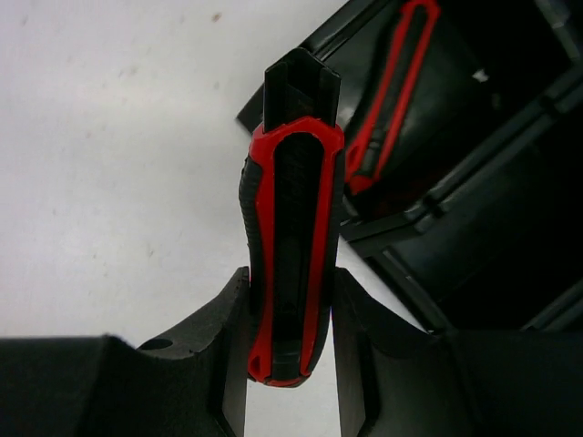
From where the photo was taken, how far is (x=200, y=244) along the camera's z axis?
11.10 inches

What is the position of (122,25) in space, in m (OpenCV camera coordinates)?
(-0.120, -0.136, 0.245)

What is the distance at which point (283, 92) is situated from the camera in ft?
0.350

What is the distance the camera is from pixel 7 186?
0.257 meters

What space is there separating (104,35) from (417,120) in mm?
234

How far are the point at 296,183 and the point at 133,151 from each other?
0.190 m

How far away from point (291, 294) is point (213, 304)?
1.77 inches

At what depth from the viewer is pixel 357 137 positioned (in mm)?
261

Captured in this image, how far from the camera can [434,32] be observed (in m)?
0.263

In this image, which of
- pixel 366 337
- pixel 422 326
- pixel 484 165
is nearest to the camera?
pixel 366 337

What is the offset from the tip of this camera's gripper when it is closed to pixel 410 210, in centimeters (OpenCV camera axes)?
(7.2, -3.0, 6.9)

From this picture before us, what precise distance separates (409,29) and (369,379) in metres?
0.254

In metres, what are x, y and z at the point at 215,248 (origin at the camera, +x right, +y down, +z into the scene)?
(-0.064, 0.022, 0.284)

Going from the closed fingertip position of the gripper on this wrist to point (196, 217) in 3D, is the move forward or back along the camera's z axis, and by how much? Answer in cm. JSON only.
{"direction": "forward", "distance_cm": 12.9}

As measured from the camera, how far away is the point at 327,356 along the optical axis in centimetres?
31.5

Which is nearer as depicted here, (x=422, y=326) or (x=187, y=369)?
(x=187, y=369)

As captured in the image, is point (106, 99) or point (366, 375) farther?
point (106, 99)

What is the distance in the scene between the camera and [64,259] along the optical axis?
10.70 inches

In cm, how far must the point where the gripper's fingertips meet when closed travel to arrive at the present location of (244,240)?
14.3

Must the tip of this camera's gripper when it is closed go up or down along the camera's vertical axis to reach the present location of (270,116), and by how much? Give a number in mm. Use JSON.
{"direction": "up", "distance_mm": 55}

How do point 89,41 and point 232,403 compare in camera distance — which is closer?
point 232,403

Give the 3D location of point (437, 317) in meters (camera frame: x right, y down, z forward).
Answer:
(0.108, 0.073, 0.271)

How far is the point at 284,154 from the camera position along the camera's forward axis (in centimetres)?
11.5

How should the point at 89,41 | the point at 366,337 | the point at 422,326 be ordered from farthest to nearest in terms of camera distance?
the point at 422,326 > the point at 89,41 > the point at 366,337

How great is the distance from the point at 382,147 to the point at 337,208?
15.8 cm

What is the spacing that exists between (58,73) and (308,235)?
233mm

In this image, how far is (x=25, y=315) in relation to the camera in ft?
0.909
